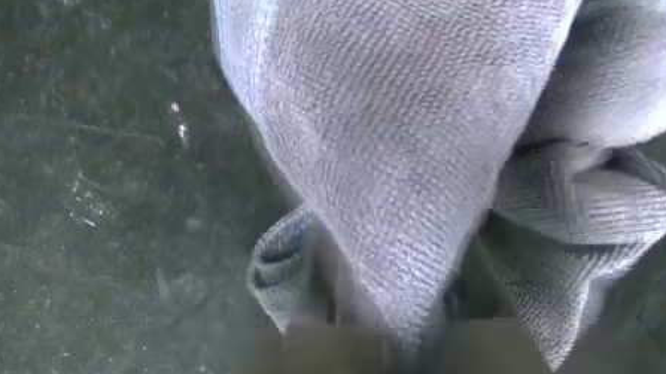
Straight-line distance, point 407,271 to the grey glove at pixel 438,163: 19 mm.
Straight-line distance, point 377,154 to point 318,189: 13 mm.
Straight-line distance, point 389,294 to point 164,371: 76 mm.
